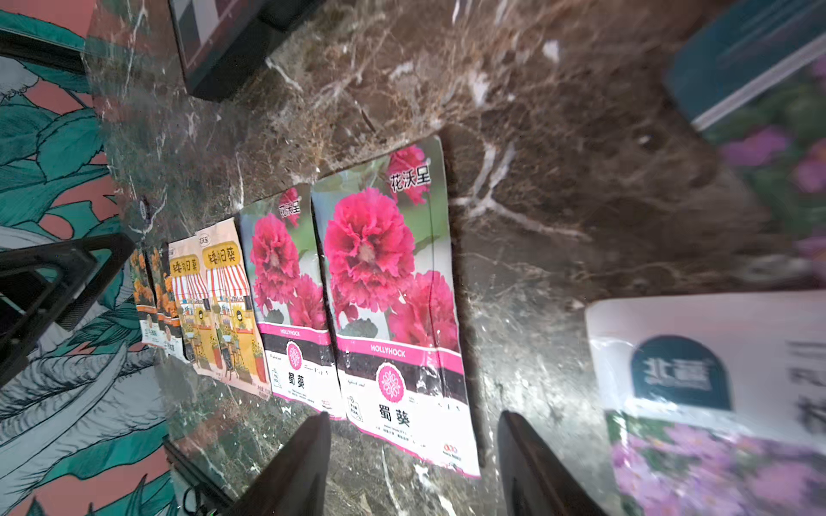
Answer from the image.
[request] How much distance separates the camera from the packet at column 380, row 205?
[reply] 172mm
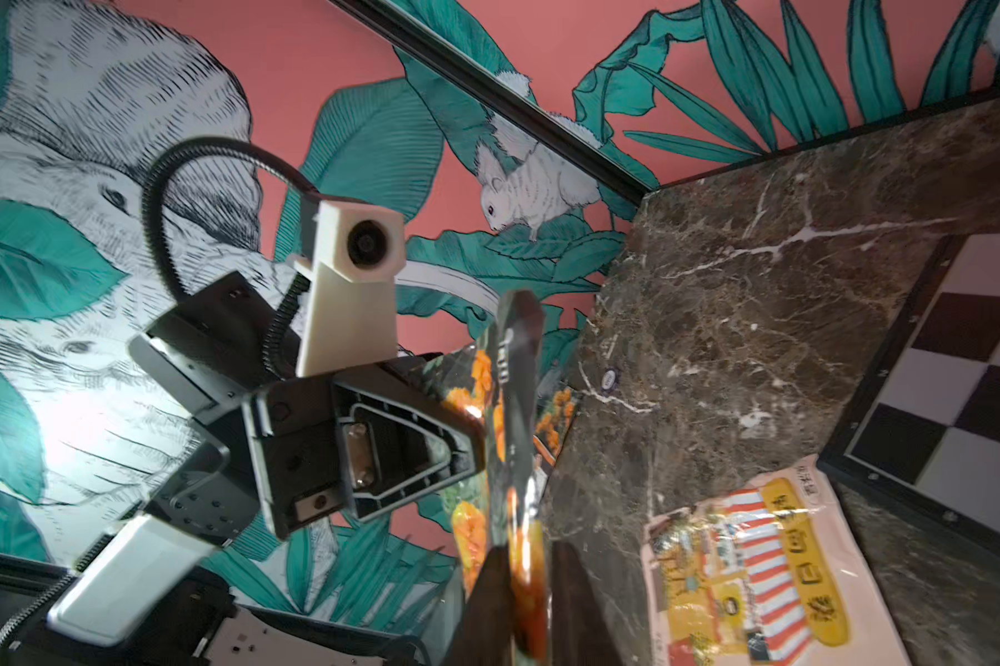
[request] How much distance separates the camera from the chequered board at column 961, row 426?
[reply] 176mm
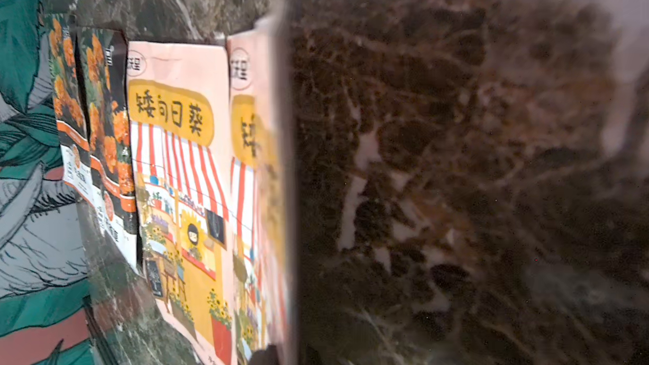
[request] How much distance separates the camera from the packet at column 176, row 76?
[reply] 173mm
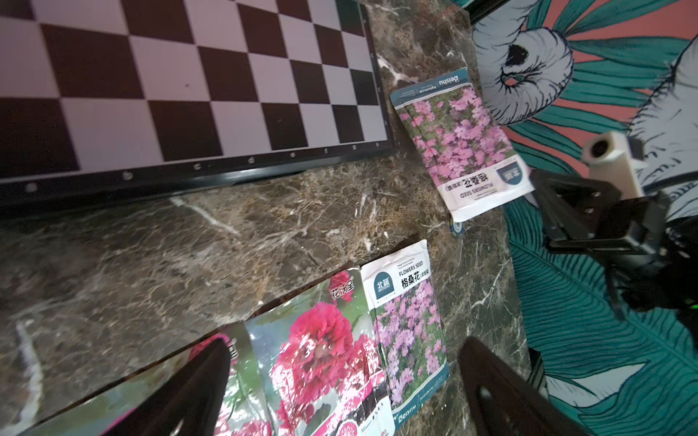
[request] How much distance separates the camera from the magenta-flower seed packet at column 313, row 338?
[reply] 206mm
